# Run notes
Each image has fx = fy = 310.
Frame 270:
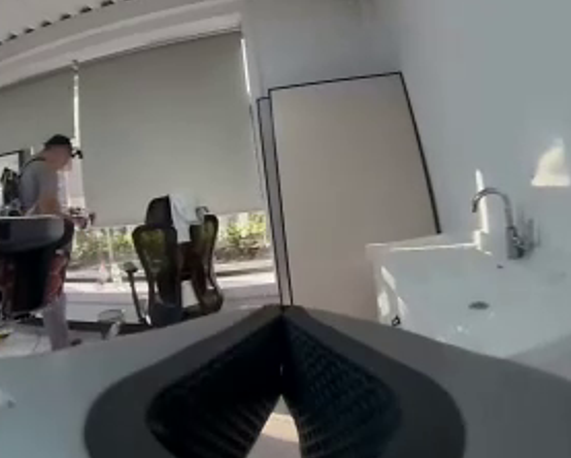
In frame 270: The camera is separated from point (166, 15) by 2.19 metres.
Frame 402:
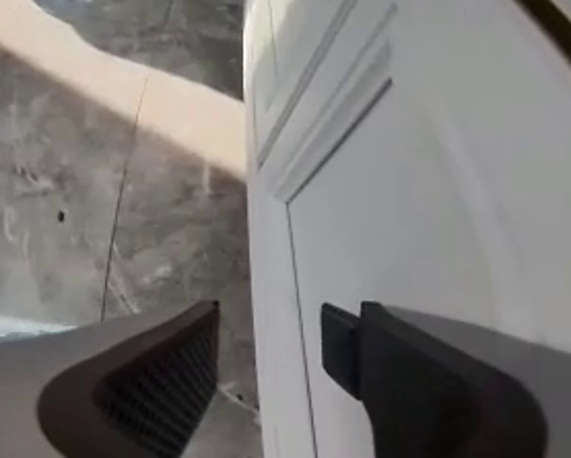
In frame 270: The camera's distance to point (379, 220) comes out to 1.82 metres.
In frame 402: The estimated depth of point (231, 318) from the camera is 0.43 metres.
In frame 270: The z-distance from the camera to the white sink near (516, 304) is 0.70 metres.
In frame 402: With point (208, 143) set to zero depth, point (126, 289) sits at -0.11 metres.
